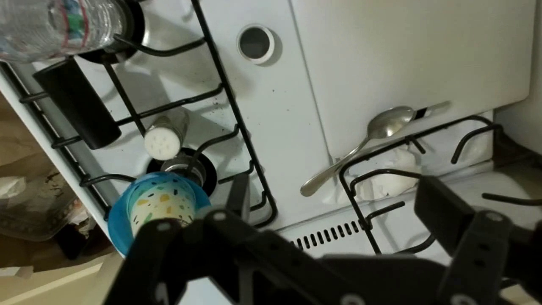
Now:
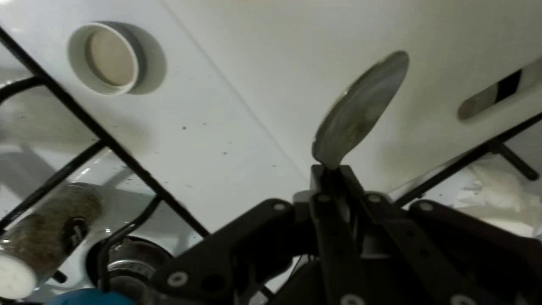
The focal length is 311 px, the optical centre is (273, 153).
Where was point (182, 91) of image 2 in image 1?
[281, 71]
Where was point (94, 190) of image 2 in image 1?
[188, 113]
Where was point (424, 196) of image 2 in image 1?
[369, 160]
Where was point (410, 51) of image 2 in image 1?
[389, 85]
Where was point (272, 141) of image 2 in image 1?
[314, 110]
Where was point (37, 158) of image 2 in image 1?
[158, 82]
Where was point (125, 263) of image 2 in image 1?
[186, 167]
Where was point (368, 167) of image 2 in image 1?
[354, 136]
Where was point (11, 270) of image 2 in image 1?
[169, 141]
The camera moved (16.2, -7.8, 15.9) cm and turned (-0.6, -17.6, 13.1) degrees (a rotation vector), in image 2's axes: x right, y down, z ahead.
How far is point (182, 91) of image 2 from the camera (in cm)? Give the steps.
In image 1: (281, 71)
Lens distortion: small
Without the rotation = (281, 71) rotated by (0.6, 17.6, -13.1) degrees = (359, 53)
Shift in x = 359 - 182 = 177 px
Pixels from centre = 359 - 273 = 86 px
Depth = (focal length × move right - pixels from centre × move ahead) / shift = (311 × 16.2 - 86 × 15.9) / 177 = (5038.2 - 1367.4) / 177 = 3670.8 / 177 = 20.7 cm
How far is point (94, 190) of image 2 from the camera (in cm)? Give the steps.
In image 1: (188, 113)
Lens distortion: small
Without the rotation = (188, 113) rotated by (0.6, 17.6, -13.1) degrees = (278, 120)
Shift in x = 278 - 94 = 184 px
Pixels from centre = 278 - 273 = 5 px
Depth = (focal length × move right - pixels from centre × move ahead) / shift = (311 × 16.2 - 5 × 15.9) / 184 = (5038.2 - 79.5) / 184 = 4958.7 / 184 = 26.9 cm
